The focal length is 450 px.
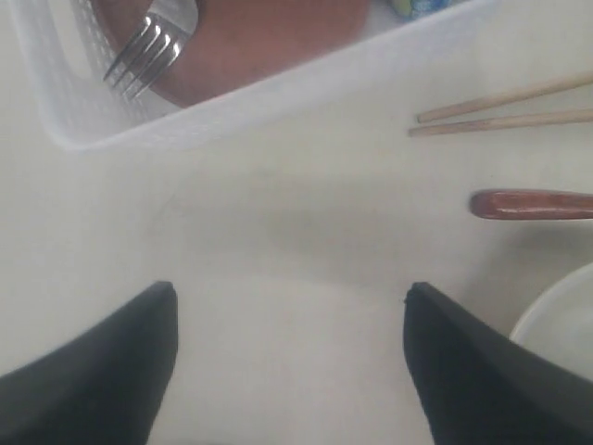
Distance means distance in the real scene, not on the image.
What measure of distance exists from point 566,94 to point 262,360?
0.226m

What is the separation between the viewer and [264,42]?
0.244m

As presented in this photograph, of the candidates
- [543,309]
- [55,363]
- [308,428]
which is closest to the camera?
[55,363]

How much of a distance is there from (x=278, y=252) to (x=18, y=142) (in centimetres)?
19.7

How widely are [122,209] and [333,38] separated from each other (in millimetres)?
171

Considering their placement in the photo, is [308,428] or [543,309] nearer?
[543,309]

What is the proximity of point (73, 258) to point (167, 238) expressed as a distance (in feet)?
0.225

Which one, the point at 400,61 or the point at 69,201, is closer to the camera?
the point at 400,61

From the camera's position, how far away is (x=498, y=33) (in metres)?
0.248

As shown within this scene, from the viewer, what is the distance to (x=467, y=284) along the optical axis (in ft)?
0.830

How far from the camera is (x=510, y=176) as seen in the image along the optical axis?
24.8 cm

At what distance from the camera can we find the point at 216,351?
0.937 feet

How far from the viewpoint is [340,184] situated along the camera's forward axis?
268mm

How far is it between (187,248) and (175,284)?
2.4 cm

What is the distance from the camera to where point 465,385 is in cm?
8.5

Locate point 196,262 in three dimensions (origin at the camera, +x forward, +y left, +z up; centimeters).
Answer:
(28.8, 6.2, -3.8)

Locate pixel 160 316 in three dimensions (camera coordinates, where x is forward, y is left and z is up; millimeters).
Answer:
(103, 30, -26)

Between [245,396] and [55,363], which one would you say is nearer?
[55,363]

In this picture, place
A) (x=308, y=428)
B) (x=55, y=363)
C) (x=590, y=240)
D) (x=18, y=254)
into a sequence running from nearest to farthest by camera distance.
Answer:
1. (x=55, y=363)
2. (x=590, y=240)
3. (x=308, y=428)
4. (x=18, y=254)

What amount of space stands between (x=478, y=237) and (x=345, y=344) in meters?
0.097

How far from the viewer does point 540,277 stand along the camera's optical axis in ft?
0.803

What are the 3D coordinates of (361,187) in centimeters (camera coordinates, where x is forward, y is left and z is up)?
(26.6, -3.9, 0.8)

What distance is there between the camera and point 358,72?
0.837 feet
